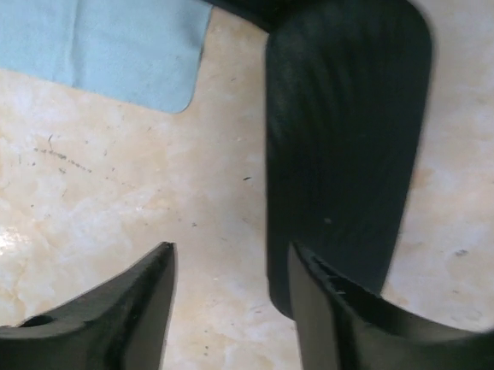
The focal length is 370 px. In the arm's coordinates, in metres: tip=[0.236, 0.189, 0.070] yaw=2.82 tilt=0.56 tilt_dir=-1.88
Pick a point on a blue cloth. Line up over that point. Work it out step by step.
Blue cloth: pixel (112, 43)
Where the gripper would land: (235, 203)
Error right in the image ≈ -0.060 m
Error up in the image ≈ 0.082 m
Image right, in the arm's axes = (cos(yaw), sin(yaw)) = (cos(2.82), sin(2.82)) = (-0.949, 0.316)
Image up, in the arm's axes = (-sin(yaw), cos(yaw)) = (-0.316, -0.949)
Move = error right × image right + error up × image up = -0.060 × (-0.949, 0.316) + 0.082 × (-0.316, -0.949) = (0.031, -0.097) m
Goal = tip + move = (0.236, 0.189) + (0.031, -0.097) = (0.267, 0.092) m
Distance to move = √(0.031² + (-0.097)²) = 0.102 m
Already lined up (within 0.02 m)? 0.102 ≥ 0.02, so no
